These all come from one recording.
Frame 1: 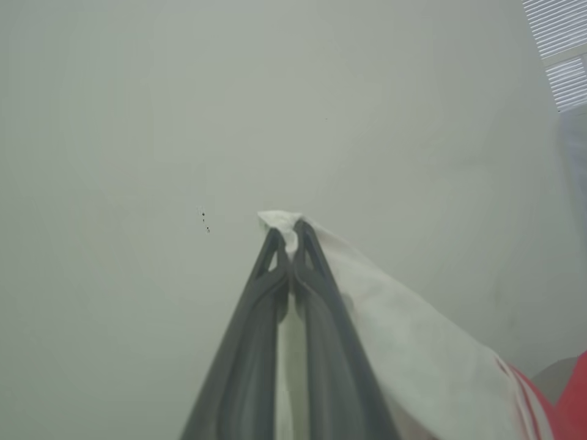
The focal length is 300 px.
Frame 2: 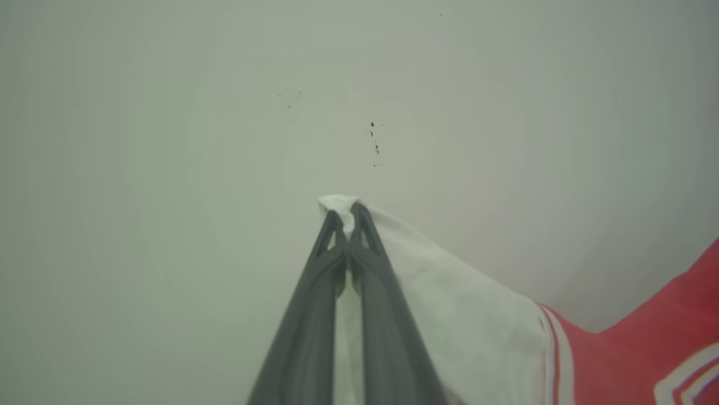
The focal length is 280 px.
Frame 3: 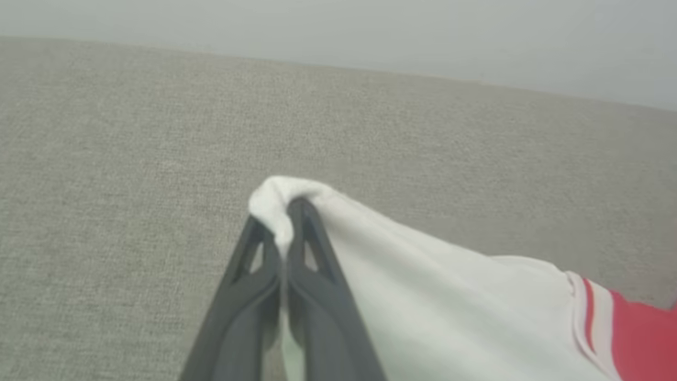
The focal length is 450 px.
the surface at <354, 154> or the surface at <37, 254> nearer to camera the surface at <37, 254>
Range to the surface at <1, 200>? about 8.1 inches
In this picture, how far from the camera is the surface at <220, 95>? about 12.9 inches
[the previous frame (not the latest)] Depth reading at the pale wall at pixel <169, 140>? about 12.4 inches
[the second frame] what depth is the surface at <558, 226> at about 13.3 inches
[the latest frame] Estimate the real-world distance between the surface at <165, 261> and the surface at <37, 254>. about 2.2 inches
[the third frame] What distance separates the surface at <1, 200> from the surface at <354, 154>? about 7.7 inches
